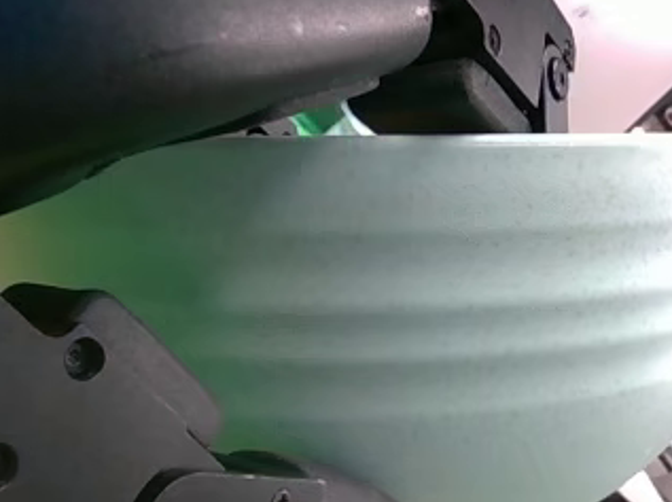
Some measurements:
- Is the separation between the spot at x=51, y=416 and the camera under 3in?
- no
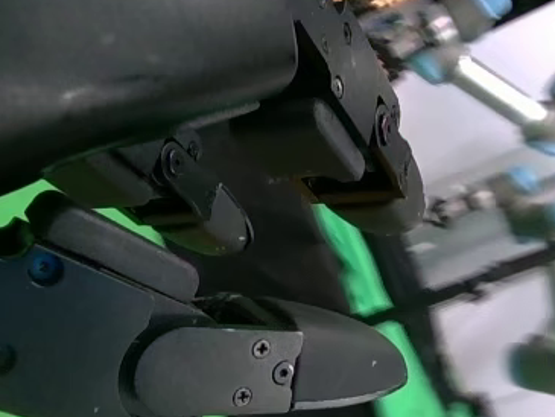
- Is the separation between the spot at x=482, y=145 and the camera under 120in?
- yes
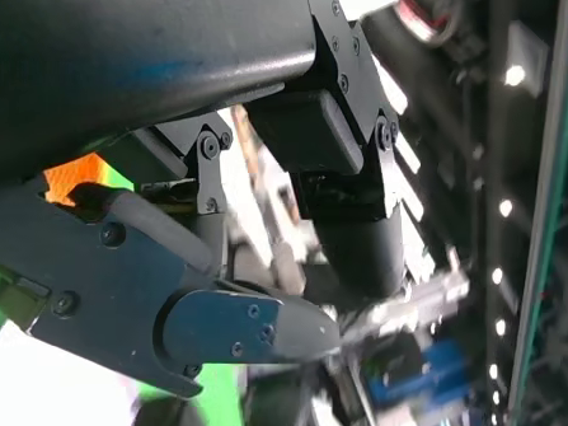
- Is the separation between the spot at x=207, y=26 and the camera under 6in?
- yes
